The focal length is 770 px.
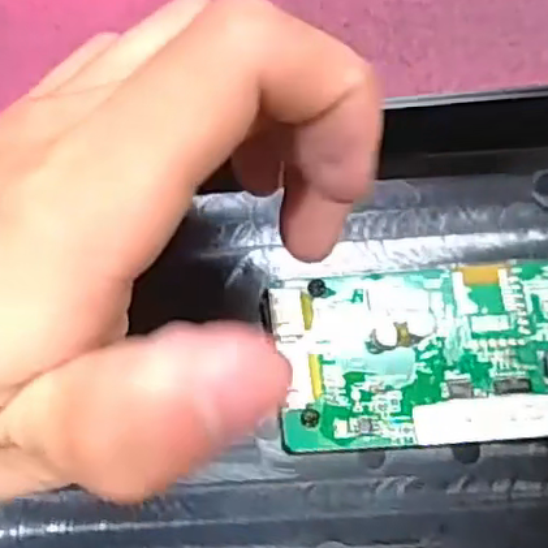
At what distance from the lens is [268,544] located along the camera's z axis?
218 mm

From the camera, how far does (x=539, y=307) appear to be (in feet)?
0.772

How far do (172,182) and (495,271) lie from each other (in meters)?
0.142

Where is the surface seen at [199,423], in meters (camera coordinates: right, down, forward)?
(-0.011, 0.021, 0.109)

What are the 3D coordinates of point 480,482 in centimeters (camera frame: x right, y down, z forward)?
(5.4, 5.6, 22.9)

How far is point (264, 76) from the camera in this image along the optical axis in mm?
119

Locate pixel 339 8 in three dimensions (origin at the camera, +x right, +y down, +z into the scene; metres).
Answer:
(0.021, -0.092, 0.267)

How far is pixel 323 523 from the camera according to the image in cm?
22.2

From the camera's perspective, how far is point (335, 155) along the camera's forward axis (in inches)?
5.36

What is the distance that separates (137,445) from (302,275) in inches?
5.15

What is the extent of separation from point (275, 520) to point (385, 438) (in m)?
0.038

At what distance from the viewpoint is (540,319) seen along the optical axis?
9.23 inches

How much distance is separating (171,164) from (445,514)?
14.8cm

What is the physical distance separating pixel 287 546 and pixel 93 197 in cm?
13.9

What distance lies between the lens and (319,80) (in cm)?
12.4

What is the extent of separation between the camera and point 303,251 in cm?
16.8

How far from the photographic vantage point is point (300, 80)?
0.399ft

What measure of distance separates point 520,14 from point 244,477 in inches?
7.08
